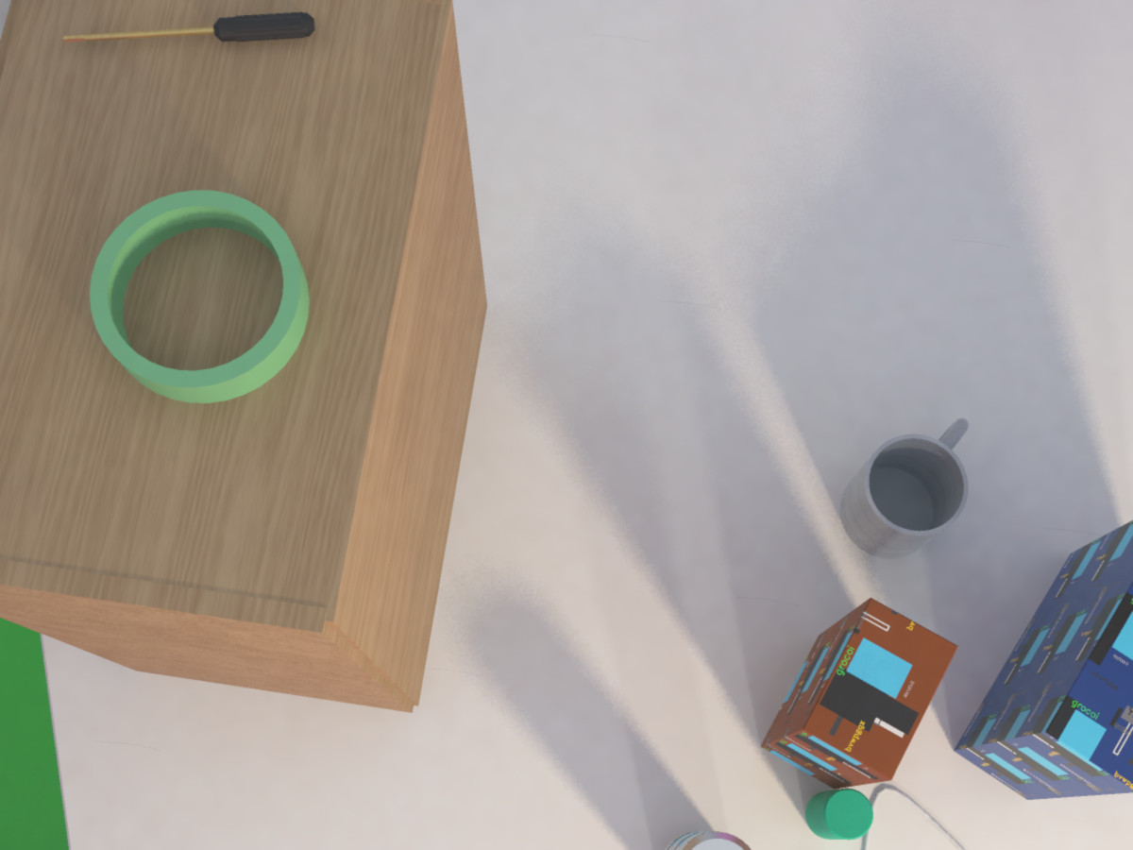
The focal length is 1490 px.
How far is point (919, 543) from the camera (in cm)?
103.2
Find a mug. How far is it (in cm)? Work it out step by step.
Location: (905, 493)
Edge pixels: (882, 445), (945, 527)
Span in pixels = √((945 - 882)² + (527 - 445)²) = 103 px
Physical span ≈ 7.3 cm
Distance from the camera = focal length × physical span / span in pixels = 1490 × 7.3 / 103 = 105.6 cm
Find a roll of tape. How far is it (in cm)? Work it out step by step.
Location: (164, 227)
Edge pixels: (152, 202), (247, 392)
Span in pixels = √((247 - 152)² + (392 - 202)²) = 212 px
Physical span ≈ 9.4 cm
Distance from the camera = focal length × physical span / span in pixels = 1490 × 9.4 / 212 = 66.1 cm
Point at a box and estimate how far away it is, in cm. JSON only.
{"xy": [859, 697], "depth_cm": 87.9}
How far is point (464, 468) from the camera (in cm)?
109.8
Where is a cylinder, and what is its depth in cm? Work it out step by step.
Location: (839, 814)
Edge pixels: (839, 790), (839, 839)
Span in pixels = 839 - 790 = 49 px
Physical span ≈ 3.1 cm
Distance from the camera = focal length × physical span / span in pixels = 1490 × 3.1 / 49 = 94.3 cm
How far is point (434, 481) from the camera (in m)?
0.946
